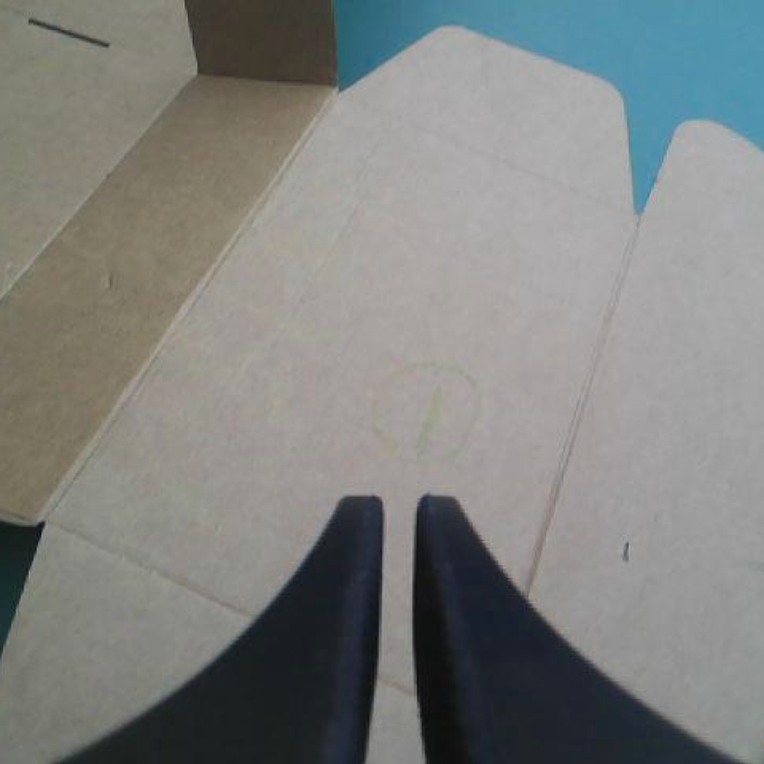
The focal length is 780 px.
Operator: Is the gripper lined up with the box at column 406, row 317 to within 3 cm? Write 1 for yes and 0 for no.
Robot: 0
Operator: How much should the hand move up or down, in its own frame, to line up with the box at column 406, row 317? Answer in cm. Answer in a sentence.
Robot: Shift 5.3 cm down.
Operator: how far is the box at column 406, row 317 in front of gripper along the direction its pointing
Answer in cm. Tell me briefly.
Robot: About 27.0 cm along the axis.
